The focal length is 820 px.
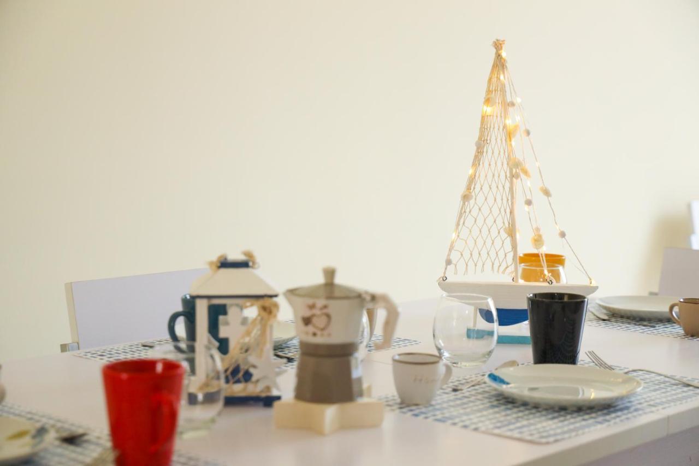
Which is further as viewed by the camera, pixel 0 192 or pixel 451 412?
pixel 0 192

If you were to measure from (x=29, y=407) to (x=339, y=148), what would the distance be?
7.28 ft

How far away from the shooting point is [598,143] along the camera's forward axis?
4234 mm

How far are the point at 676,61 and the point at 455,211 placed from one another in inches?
76.2

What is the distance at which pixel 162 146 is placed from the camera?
2.66 metres

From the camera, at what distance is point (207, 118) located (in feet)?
9.09

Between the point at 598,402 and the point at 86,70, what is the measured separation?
195 centimetres

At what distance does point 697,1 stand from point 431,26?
214cm

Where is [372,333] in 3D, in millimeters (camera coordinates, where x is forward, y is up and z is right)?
(1406, -173, 39)

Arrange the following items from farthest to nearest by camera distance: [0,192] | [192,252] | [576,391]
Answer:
[192,252] > [0,192] > [576,391]

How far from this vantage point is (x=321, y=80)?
3088 mm

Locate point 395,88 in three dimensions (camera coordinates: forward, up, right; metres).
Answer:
(3.31, 0.59, 0.18)

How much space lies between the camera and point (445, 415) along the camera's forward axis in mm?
1006

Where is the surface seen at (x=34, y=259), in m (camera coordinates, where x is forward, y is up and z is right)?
(2.41, -0.08, -0.93)

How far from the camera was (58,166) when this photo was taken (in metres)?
2.45

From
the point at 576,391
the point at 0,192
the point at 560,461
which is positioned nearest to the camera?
the point at 560,461

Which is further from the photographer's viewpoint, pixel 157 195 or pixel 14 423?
pixel 157 195

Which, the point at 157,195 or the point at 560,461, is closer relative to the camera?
the point at 560,461

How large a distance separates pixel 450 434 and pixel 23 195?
1.82m

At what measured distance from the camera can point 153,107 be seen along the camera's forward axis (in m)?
2.63

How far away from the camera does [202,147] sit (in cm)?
277

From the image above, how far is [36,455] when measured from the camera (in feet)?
2.72

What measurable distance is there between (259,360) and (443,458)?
0.29 metres
